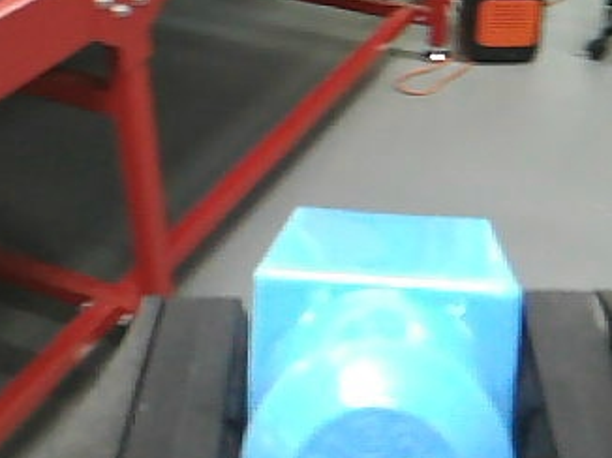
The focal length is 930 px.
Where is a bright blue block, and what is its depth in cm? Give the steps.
Location: (385, 327)
Edge pixels: (250, 380), (513, 395)
Size in pixels = √((513 - 250)² + (395 - 380)²) = 263 px
Actual size ≈ 2.8 cm
Depth = focal length · actual size / size in pixels = 930 · 2.8 / 263 = 9.9 cm
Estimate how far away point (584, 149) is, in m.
2.222
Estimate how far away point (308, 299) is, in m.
0.099
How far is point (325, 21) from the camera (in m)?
2.841
